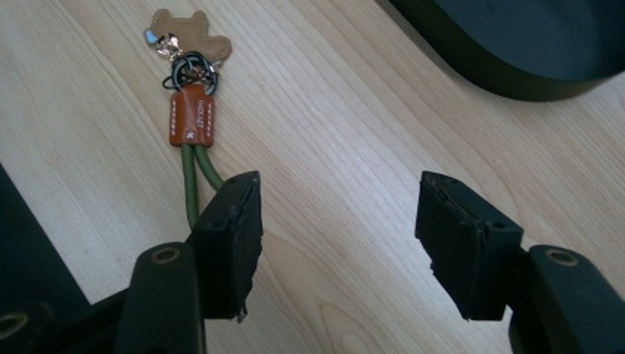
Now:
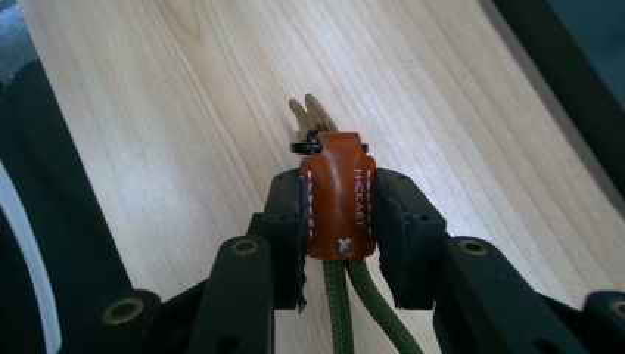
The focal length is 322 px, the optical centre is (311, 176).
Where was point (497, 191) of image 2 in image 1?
[346, 68]
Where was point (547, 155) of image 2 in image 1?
[380, 35]
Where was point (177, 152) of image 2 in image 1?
[63, 85]
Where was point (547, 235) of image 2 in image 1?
[390, 95]
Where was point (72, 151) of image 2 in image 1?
out of view
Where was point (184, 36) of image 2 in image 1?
out of view
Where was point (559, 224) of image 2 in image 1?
[398, 85]
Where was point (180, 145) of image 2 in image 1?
[65, 78]
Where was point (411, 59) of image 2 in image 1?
out of view
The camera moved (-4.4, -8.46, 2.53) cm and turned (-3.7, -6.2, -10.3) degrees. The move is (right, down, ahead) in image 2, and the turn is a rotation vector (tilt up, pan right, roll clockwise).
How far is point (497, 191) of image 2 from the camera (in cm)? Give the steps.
Same point in image 1: (346, 68)
Lens distortion: small
With the camera's turn undone = (346, 68) rotated by (3.7, 6.2, 10.3) degrees = (405, 53)
Parallax in y = 53 - 191 = -138 px
Pixels from centre = 53 - 176 = -123 px
Depth = (focal length * move down - pixels from centre * move ahead) / parallax = (322 * (-8.46) - (-123) * 2.53) / (-138) = (-2724.12 - (-311.19)) / (-138) = -2412.93 / (-138) = 17.5 cm
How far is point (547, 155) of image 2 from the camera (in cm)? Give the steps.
Same point in image 1: (380, 35)
Lens distortion: small
With the camera's turn undone = (380, 35) rotated by (3.7, 6.2, 10.3) degrees = (448, 23)
Parallax in y = 23 - 155 = -132 px
Pixels from centre = 23 - 176 = -153 px
Depth = (focal length * move down - pixels from centre * move ahead) / parallax = (322 * (-8.46) - (-153) * 2.53) / (-132) = (-2724.12 - (-387.09)) / (-132) = -2337.03 / (-132) = 17.7 cm
